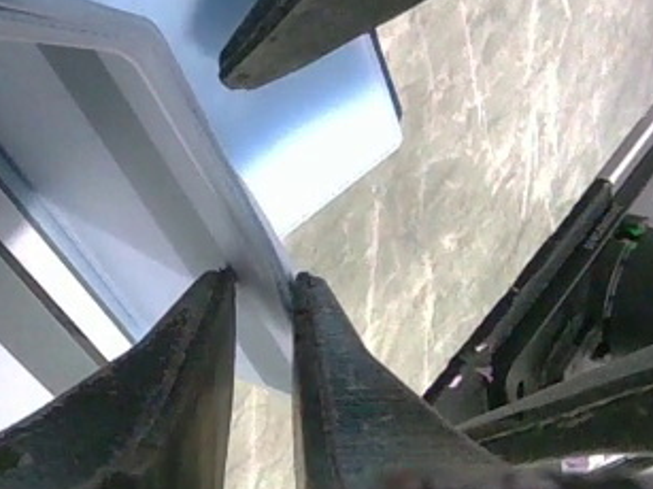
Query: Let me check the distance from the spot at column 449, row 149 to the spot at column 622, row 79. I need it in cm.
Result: 14cm
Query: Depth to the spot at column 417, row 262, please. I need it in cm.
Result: 30cm
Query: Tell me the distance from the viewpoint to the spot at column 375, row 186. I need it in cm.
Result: 27cm
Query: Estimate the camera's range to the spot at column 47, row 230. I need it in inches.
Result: 6in
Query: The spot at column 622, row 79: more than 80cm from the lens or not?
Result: nope
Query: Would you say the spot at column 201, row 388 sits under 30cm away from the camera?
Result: yep
